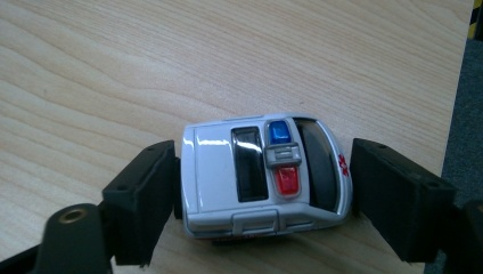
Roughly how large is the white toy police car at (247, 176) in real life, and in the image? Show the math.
Actual size ≈ 5.1 cm
Edges: (181, 181), (348, 169)
Size in the image = √((348 - 181)² + (181 - 169)²) = 167 px
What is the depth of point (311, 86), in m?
0.12
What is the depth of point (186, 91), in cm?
12.0
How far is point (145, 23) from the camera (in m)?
0.14
